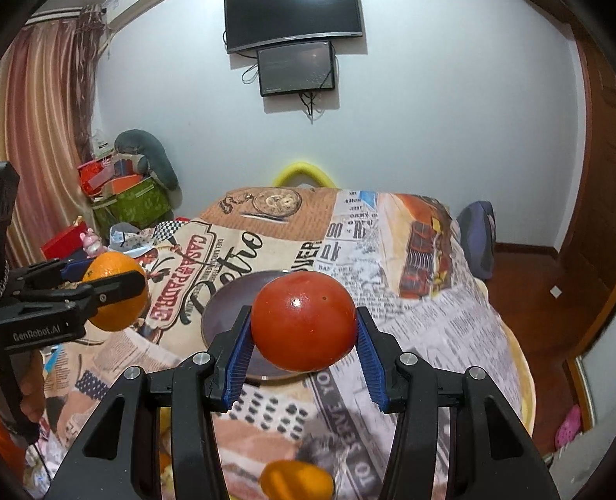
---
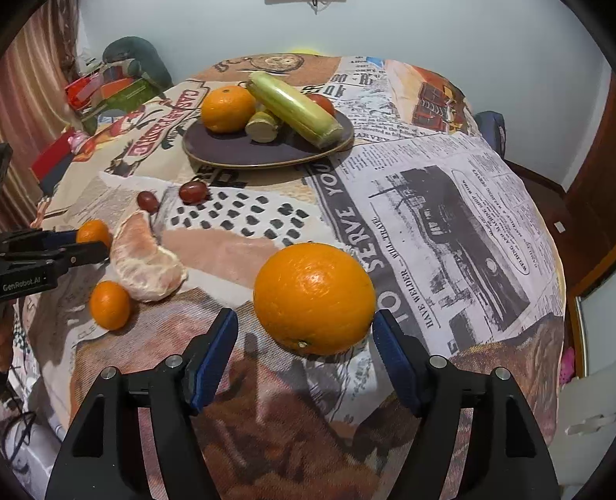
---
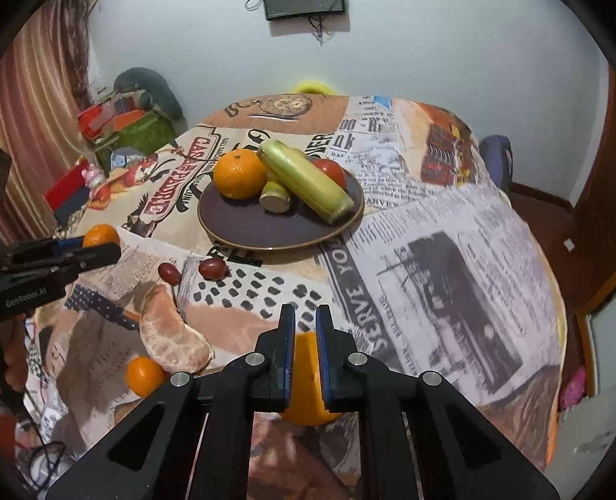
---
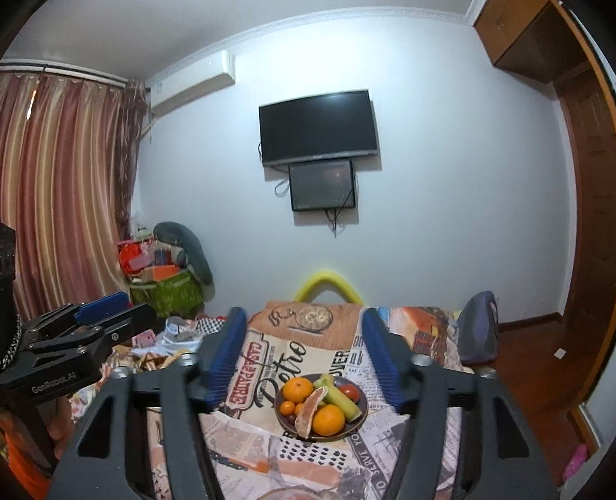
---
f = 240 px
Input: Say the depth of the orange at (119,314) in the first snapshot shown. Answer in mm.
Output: approx. 130 mm
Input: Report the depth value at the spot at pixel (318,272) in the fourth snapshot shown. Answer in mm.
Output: approx. 1560 mm
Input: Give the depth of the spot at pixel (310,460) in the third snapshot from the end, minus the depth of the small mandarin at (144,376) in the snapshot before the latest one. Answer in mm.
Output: -38 mm
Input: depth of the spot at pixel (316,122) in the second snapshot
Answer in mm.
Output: approx. 196 mm
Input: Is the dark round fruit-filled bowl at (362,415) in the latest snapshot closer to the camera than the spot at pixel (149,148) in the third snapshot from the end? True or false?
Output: false
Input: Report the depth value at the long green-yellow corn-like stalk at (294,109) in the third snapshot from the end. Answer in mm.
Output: approx. 197 mm
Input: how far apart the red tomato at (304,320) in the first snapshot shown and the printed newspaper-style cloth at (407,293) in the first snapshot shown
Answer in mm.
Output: approx. 305 mm
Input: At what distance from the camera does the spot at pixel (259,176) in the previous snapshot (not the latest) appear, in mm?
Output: approx. 263 mm
